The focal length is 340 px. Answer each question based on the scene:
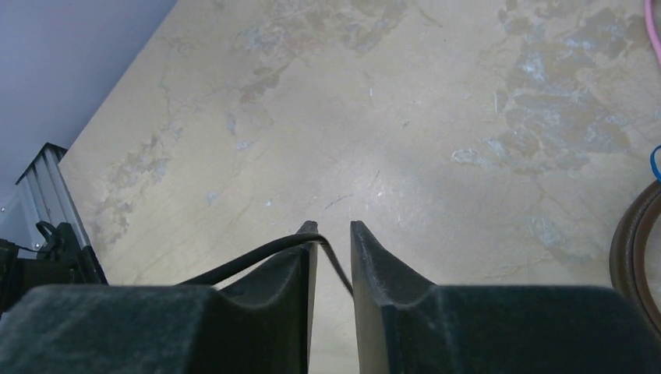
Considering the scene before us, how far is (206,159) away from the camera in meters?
0.410

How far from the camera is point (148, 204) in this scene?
1.430 ft

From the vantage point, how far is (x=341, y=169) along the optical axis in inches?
12.69

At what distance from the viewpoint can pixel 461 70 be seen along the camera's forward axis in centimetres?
29.7

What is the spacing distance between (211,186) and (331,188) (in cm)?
15.8

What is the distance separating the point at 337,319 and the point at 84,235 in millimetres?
413

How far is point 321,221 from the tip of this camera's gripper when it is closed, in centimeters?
16.8

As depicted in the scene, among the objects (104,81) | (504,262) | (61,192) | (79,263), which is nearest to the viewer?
(504,262)

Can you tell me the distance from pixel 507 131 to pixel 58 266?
535mm

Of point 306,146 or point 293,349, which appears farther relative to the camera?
point 306,146

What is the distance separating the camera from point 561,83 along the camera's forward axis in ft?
0.846

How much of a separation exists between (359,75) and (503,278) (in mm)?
230

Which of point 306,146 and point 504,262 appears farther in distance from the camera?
point 306,146

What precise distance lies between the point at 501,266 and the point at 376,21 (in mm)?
270

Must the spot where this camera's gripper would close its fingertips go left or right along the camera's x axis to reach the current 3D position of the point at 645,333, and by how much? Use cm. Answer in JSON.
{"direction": "right", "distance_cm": 3.1}

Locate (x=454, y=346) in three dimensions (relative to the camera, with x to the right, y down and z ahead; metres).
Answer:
(0.013, 0.018, 0.038)

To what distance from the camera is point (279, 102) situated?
1.255ft

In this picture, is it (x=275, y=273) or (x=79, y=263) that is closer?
(x=275, y=273)

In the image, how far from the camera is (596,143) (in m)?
0.236

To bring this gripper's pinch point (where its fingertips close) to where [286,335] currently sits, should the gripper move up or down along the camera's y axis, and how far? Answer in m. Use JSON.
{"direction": "down", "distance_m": 0.020}

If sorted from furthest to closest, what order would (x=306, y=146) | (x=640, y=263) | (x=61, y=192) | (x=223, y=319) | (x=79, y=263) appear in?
(x=61, y=192) → (x=79, y=263) → (x=306, y=146) → (x=640, y=263) → (x=223, y=319)

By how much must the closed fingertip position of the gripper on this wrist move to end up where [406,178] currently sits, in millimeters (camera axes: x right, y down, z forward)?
(61, -28, 142)

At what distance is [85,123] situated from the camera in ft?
1.995

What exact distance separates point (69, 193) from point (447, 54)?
1.925 feet

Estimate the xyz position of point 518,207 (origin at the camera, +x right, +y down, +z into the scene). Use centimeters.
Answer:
(13.4, 1.1, 24.7)

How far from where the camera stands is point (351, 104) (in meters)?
0.339

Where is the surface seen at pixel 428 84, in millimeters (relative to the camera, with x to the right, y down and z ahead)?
(83, -98, 307)
